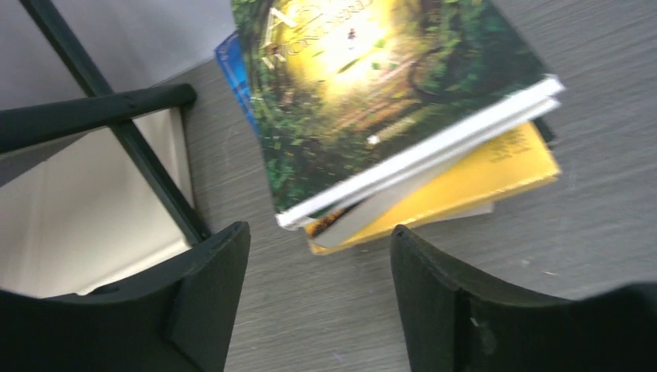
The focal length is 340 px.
Depth check: is the spot at pixel (240, 277) in front of the spot at pixel (31, 221) from the camera's point of view? Yes
Say which is more distant from the camera: the spot at pixel (378, 105) or the spot at pixel (486, 112). The spot at pixel (378, 105)
Depth-wise, the spot at pixel (395, 127) or the spot at pixel (577, 177): which comes first? The spot at pixel (395, 127)
the depth at the spot at pixel (330, 195)? No need to be exact. Spell it out. Eighteen centimetres
